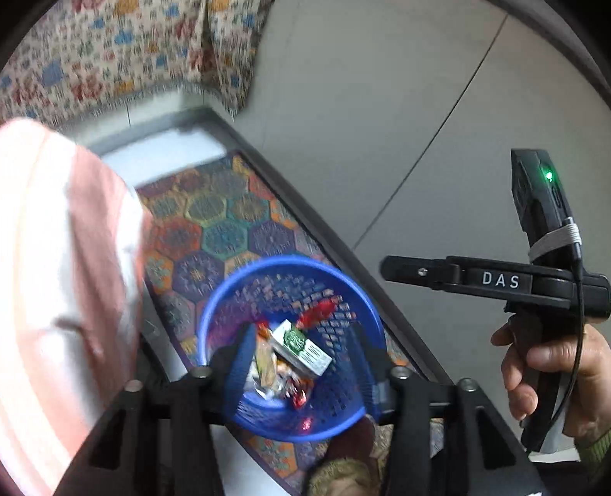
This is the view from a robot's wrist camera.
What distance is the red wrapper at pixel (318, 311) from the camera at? 42.7 centimetres.
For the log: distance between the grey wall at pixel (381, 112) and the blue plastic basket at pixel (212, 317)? 42.2 centimetres.
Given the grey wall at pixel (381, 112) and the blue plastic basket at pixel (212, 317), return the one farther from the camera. The grey wall.
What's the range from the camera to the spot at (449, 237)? 35.9 centimetres.
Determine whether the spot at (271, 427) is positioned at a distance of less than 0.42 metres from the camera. Yes.
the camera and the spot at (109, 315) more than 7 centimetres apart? Yes.
